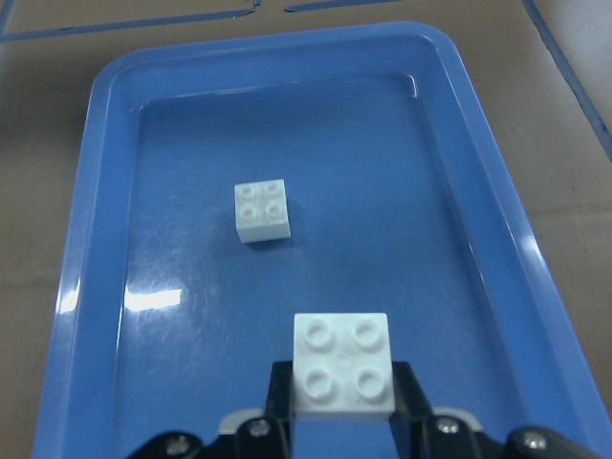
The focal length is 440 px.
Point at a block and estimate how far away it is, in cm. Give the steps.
Location: (342, 372)
Opposite edges: (344, 314), (344, 419)
Apparent size = 419 - 314 = 105 px
Real size: about 3.3 cm
Distance from the camera = focal length * real size / apparent size = 440 * 3.3 / 105 = 13.8 cm
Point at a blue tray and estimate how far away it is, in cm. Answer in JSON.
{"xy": [411, 229], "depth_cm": 28.2}
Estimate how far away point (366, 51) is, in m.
0.34
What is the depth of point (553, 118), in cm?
32.3
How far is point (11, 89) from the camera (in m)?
0.36
